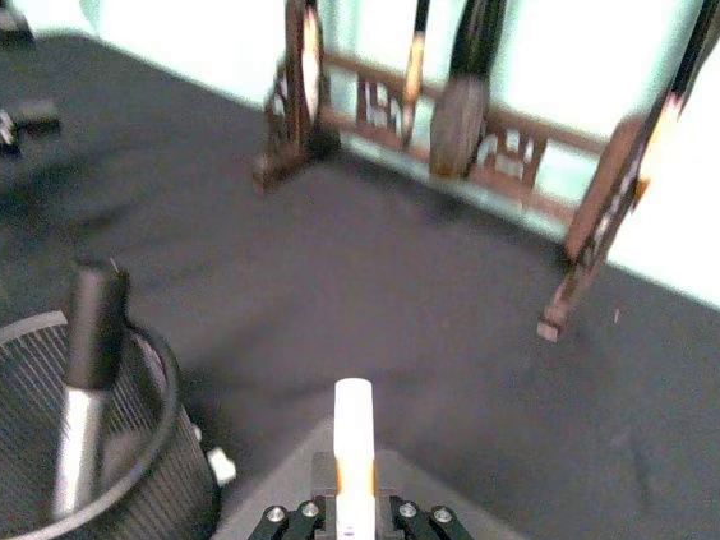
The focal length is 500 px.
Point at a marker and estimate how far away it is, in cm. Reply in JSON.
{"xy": [352, 446], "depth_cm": 15.4}
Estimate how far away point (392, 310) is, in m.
0.328
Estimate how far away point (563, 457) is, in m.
0.257
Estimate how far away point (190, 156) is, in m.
0.459
